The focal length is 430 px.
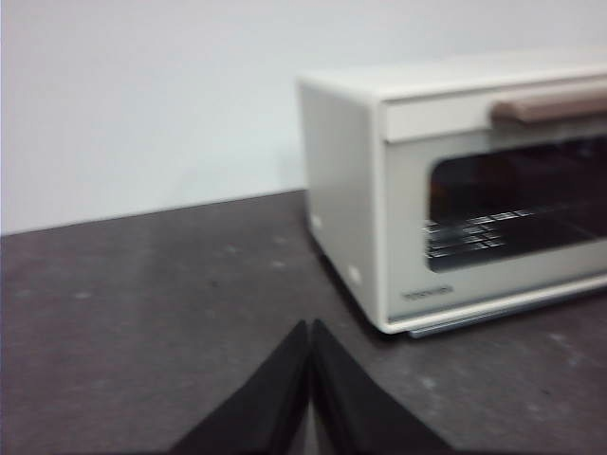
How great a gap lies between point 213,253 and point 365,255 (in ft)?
0.91

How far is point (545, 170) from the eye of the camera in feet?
1.07

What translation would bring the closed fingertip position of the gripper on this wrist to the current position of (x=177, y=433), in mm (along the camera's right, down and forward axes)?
(-91, 110, 171)

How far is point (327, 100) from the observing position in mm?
352

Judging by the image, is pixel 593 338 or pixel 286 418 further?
pixel 593 338

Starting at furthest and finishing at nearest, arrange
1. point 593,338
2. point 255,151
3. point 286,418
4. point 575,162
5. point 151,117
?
point 255,151 → point 151,117 → point 593,338 → point 575,162 → point 286,418

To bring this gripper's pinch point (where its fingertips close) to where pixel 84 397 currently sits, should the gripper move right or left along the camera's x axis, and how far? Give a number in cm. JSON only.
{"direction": "left", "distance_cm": 17.4}

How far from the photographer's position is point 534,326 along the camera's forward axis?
371 millimetres

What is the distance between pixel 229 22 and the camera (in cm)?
64.1

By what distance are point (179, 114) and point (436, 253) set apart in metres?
0.50

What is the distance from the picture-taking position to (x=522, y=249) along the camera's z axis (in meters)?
0.35

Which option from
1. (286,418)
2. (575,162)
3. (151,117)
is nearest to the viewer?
(286,418)

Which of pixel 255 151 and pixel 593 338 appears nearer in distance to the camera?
pixel 593 338

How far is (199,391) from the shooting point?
0.33 m

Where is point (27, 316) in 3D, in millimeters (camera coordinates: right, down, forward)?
(-294, 92, 449)

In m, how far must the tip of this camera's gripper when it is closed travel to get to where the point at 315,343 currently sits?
0.02

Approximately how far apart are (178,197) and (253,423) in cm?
68.9

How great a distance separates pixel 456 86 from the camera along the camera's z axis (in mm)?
273

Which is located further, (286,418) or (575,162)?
(575,162)

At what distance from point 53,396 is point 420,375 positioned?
284 millimetres

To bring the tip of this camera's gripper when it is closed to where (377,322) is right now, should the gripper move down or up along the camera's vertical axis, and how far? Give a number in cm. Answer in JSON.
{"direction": "down", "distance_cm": 4.5}

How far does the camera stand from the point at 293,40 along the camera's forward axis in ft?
2.21

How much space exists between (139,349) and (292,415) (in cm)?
33.4

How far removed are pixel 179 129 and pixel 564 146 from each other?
1.789ft

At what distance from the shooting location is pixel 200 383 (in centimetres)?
33.7

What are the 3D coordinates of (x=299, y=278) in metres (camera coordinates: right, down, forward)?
(-0.013, 0.056, 0.478)

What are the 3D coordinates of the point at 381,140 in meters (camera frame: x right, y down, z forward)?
(0.045, -0.056, 0.275)
